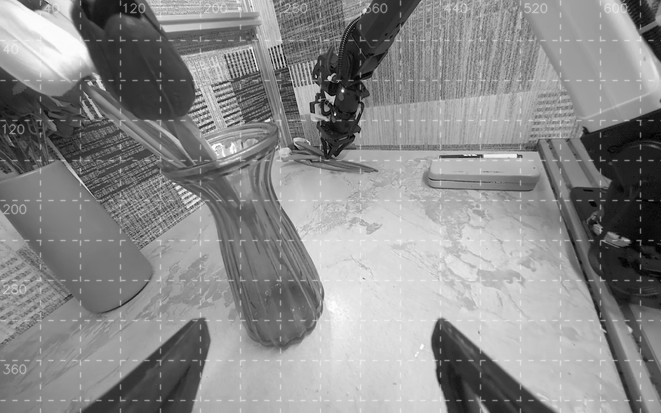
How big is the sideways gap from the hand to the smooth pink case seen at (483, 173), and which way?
Right: 30.3 cm.

